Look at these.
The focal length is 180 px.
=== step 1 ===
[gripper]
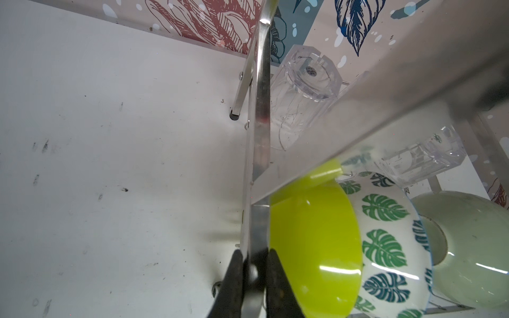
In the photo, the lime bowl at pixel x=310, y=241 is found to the right of the gripper.
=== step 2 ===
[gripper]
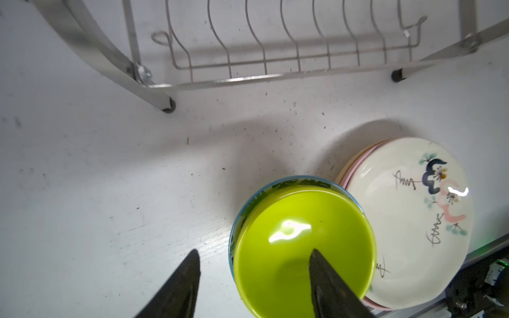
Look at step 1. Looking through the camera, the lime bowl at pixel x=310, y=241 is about 115 millimetres away.
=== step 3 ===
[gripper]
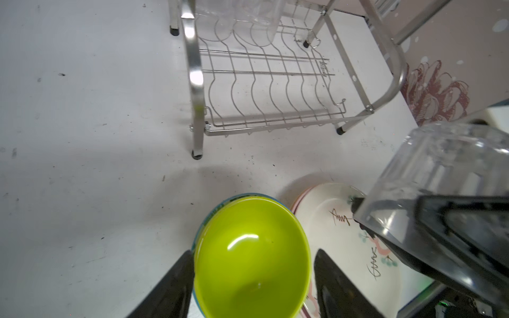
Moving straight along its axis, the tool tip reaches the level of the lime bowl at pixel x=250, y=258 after 72 millimetres.
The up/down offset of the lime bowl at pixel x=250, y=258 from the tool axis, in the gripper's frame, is 103 millimetres down.
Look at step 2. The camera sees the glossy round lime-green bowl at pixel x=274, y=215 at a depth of 162 millimetres.
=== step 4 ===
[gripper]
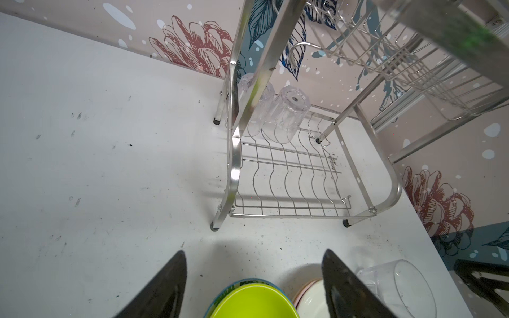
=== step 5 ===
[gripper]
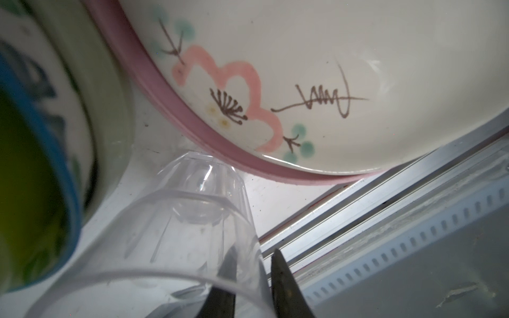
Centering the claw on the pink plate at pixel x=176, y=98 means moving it 31 millimetres left and 74 millimetres up.
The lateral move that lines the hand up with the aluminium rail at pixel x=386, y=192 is 123 millimetres right.
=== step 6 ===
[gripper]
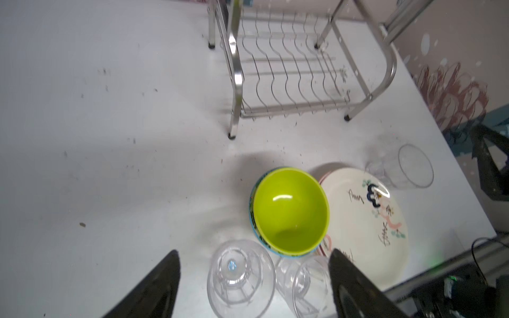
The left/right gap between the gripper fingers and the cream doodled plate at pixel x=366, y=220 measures 227 millimetres right.
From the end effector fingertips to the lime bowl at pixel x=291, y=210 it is 210 millimetres.
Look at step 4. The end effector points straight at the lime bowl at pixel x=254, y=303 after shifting 2 millimetres right and 149 millimetres down.
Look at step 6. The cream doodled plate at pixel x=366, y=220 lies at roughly 355 millimetres from the camera.
